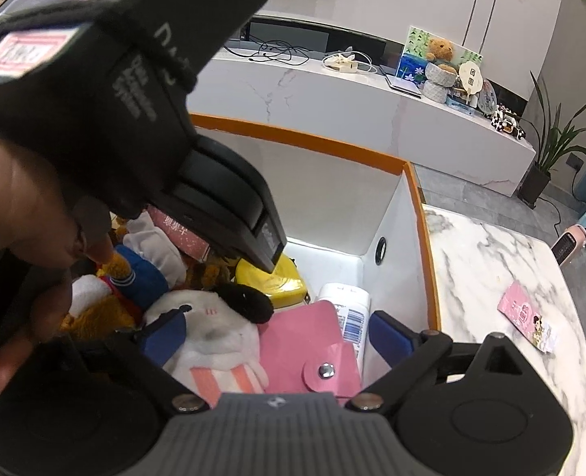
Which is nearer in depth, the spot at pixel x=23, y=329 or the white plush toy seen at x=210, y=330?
the spot at pixel x=23, y=329
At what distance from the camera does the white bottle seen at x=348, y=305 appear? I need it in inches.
8.7 in
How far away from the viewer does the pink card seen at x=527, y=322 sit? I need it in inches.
10.6 in
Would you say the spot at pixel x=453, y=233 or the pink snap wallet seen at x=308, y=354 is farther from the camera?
the spot at pixel x=453, y=233
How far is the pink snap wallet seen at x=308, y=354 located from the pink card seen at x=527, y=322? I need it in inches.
11.2 in
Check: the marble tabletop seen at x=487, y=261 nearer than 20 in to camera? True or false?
true
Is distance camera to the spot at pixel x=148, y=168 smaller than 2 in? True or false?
false
